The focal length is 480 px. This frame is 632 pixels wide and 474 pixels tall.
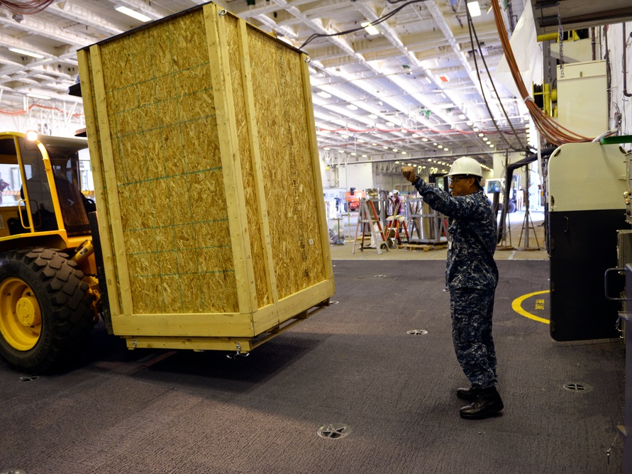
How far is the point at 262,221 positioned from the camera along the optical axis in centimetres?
380

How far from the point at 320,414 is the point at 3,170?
14.5ft

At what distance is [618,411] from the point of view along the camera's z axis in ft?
10.4

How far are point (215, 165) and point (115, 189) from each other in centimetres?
103

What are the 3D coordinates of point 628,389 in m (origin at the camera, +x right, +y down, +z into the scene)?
(1.27, 0.62, 1.92)

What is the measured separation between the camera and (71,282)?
427cm

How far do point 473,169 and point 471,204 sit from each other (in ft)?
1.16

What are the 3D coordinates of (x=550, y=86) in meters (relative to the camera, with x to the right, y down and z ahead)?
(3.82, -2.46, 7.74)

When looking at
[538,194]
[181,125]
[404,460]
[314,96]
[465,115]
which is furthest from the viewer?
[538,194]

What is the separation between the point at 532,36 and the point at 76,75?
38.9 feet

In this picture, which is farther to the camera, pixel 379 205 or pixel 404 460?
pixel 379 205

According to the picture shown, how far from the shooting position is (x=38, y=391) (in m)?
4.01

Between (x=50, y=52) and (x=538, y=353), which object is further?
(x=50, y=52)

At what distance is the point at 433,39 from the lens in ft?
38.7

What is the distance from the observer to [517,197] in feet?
98.4

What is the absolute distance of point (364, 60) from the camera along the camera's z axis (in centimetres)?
1299

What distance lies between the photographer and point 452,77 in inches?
640

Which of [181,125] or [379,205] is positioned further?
[379,205]

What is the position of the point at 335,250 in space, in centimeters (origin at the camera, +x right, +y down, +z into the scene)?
(61, 40, 1457)

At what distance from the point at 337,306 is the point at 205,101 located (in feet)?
12.6

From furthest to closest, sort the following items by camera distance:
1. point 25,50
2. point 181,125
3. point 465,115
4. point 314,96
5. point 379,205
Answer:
point 465,115, point 314,96, point 379,205, point 25,50, point 181,125

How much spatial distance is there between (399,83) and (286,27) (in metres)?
6.10

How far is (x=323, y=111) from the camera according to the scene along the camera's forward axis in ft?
67.9
